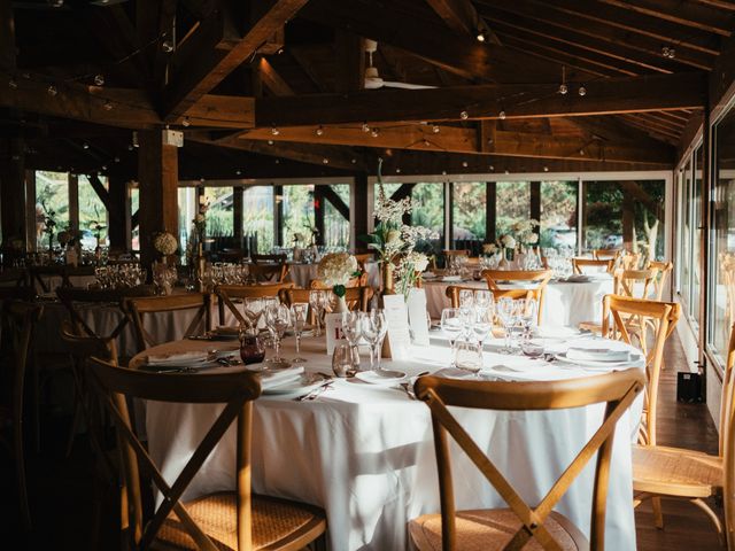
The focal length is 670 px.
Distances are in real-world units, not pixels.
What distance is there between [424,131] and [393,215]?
773 cm

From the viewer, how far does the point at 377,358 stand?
2648 millimetres

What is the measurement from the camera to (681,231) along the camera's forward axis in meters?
11.4

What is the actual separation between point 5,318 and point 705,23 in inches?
207

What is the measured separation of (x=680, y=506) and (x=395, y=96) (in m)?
5.63

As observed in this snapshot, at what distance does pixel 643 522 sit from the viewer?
340 cm

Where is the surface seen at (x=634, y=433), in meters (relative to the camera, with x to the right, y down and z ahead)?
(1.14, 0.68, 2.88)

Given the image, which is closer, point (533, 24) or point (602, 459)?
point (602, 459)

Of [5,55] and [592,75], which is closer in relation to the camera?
[5,55]

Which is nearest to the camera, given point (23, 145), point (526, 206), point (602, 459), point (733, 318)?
point (602, 459)

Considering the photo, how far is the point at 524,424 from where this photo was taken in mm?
2166

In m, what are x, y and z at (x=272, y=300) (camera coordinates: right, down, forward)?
(-0.42, 0.11, 2.97)

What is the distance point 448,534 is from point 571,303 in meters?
5.80

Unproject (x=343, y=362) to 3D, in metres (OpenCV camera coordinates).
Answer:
(-0.09, 0.33, 2.55)

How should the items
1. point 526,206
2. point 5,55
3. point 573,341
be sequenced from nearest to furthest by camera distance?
1. point 573,341
2. point 5,55
3. point 526,206

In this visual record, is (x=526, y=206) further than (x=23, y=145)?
Yes

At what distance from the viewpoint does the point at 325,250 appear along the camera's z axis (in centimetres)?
1392

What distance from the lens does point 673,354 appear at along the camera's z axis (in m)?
8.04

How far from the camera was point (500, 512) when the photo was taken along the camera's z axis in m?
2.13

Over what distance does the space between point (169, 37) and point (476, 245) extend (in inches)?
371

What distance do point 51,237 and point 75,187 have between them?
7758mm

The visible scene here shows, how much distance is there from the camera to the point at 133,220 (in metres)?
17.9

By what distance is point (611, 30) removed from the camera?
5.84 m
